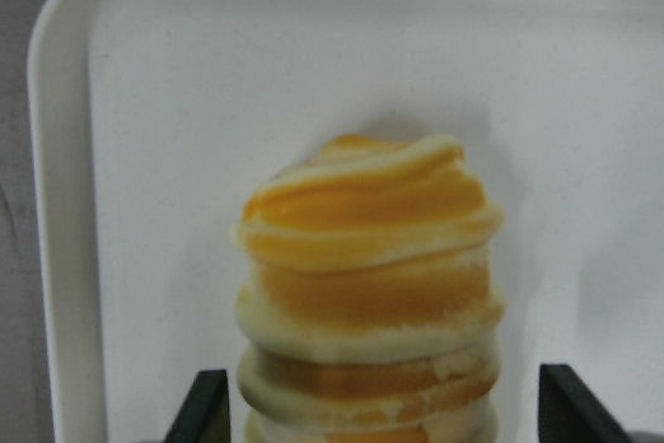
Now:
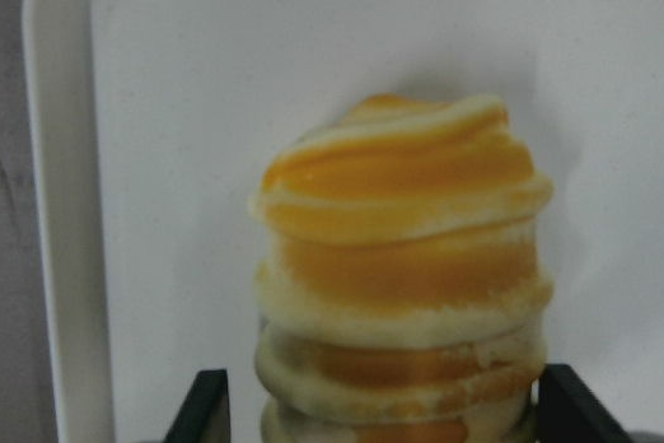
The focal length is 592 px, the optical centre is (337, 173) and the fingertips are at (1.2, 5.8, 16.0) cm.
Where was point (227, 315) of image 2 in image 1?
[212, 332]
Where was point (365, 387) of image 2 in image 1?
[334, 399]
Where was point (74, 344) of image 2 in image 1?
[71, 363]
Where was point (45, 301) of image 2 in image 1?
[44, 322]
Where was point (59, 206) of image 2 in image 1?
[58, 235]
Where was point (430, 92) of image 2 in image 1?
[395, 130]
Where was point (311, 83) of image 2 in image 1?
[287, 122]
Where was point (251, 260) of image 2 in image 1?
[233, 283]
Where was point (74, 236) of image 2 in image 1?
[72, 262]
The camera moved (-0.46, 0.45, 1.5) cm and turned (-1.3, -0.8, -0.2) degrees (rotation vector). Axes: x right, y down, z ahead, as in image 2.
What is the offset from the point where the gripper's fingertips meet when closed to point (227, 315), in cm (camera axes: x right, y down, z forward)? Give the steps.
Same point in image 1: (212, 332)
Lens distortion: small
Without the rotation = (212, 332) rotated by (1.3, 0.8, 0.2) degrees = (221, 317)
Shift in x = 221 - 227 = -6 px, too small to triangulate
Estimated depth ≈ 15.8 cm
Right of the camera = (x - centre x) × depth / focal length = (227 - 337) × 15.8 / 592 = -2.9 cm
Down from the camera = (y - centre y) × depth / focal length = (315 - 173) × 15.8 / 592 = 3.8 cm
From the fingertips = (right, down, depth) - fingertips = (-2.9, 3.8, 15.8) - (1.2, 5.8, 16.0) = (-4.1, -2.0, -0.2) cm
Would the fingertips close on that exact spot? no
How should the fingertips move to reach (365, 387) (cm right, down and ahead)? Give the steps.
Same point in image 1: (334, 399)
Lens distortion: small
Without the rotation = (334, 399) rotated by (1.3, 0.8, 0.2) degrees = (341, 384)
Shift in x = 341 - 365 = -24 px
Pixels from centre = 341 - 337 = 4 px
Depth = (focal length × move right - pixels from centre × move ahead) / shift = (592 × (-0.46) - 4 × 1.5) / (-24) = (-272.32 - 6) / (-24) = -278.32 / (-24) = 11.6 cm
Right of the camera = (x - centre x) × depth / focal length = (365 - 337) × 11.6 / 592 = 0.5 cm
Down from the camera = (y - centre y) × depth / focal length = (387 - 173) × 11.6 / 592 = 4.2 cm
From the fingertips = (right, down, depth) - fingertips = (0.5, 4.2, 11.6) - (1.2, 5.8, 16.0) = (-0.7, -1.6, -4.4) cm
Would the fingertips close on that exact spot? no
